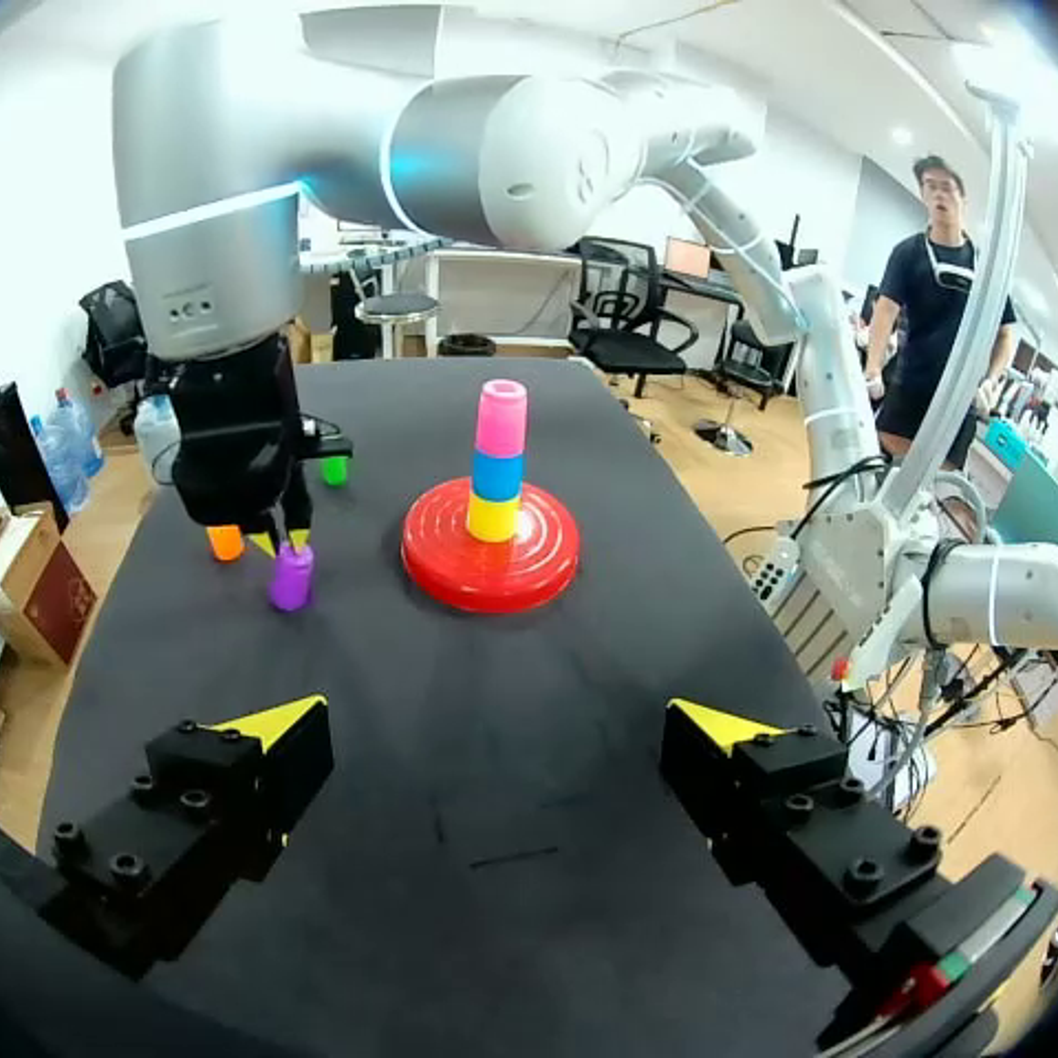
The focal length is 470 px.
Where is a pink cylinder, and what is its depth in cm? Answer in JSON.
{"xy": [501, 417], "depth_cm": 35.8}
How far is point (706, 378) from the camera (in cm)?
320.7
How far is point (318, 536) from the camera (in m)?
0.459
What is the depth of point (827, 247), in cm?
250.8
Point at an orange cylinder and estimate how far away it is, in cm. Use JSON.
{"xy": [228, 545], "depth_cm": 40.8}
